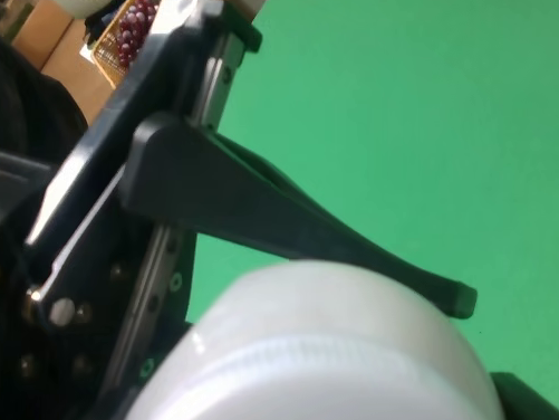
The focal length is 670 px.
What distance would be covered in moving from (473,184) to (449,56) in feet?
0.421

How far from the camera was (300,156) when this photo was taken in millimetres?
607

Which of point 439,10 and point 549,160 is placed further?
point 439,10

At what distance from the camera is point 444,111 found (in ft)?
1.697

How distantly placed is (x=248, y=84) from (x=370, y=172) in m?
0.235

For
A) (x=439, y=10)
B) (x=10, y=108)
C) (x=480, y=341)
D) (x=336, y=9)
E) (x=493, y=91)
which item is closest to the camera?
(x=480, y=341)

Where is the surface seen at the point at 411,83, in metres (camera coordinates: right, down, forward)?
(0.108, -0.103, 0.556)

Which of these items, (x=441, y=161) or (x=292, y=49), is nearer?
(x=441, y=161)

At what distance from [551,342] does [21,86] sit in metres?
1.041

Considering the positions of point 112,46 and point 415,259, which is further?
point 112,46

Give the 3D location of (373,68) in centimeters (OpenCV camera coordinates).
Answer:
(8.2, -12.4, 59.7)

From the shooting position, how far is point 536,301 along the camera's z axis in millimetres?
398

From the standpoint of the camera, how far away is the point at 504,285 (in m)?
0.416

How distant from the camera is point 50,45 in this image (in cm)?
301.0

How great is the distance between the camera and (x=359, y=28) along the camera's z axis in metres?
0.637

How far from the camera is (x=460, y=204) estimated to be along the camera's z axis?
0.466 metres

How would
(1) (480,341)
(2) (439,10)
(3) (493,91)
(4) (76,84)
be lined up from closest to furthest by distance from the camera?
(1) (480,341) < (3) (493,91) < (2) (439,10) < (4) (76,84)

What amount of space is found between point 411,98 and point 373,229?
0.116 m

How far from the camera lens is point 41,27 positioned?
9.736 feet

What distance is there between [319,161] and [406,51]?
0.117m

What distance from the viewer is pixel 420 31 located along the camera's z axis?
0.578m

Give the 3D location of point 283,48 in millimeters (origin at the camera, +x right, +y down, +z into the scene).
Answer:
(5, -167, 707)

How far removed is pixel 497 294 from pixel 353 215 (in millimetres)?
146
